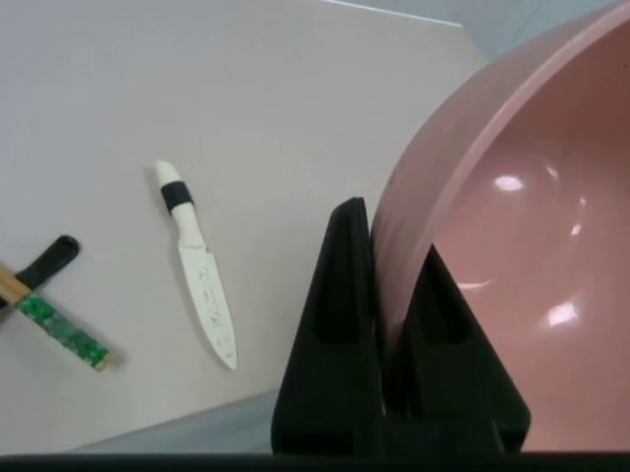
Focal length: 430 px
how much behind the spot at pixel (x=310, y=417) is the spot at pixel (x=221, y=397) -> around 25.6 centimeters
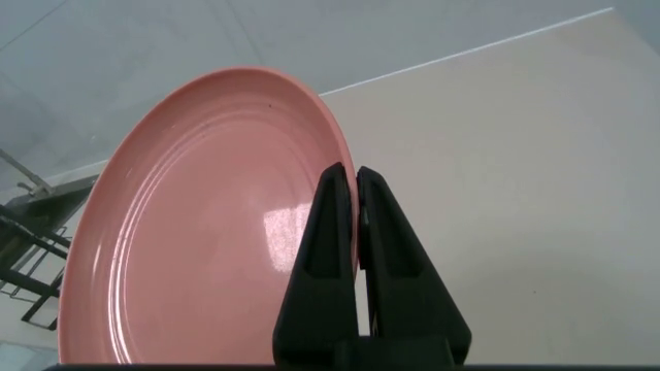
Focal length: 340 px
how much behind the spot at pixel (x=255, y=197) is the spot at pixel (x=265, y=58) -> around 58.0 centimeters
